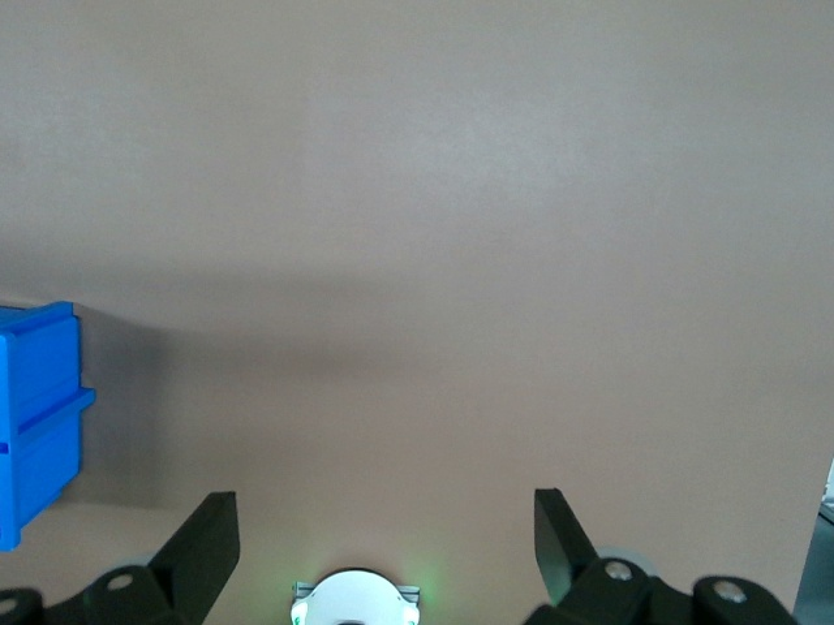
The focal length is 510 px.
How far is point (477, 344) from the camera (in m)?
0.67
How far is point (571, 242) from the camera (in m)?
0.65
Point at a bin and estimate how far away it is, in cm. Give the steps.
Position in the image: (39, 405)
Opposite edges: (47, 305), (47, 507)
Size in the image = 507 - 305 = 202 px
Physical size ≈ 25.2 cm
Distance from the camera = focal length * physical size / size in the image = 510 * 25.2 / 202 = 63.6 cm
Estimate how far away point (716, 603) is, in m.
0.09
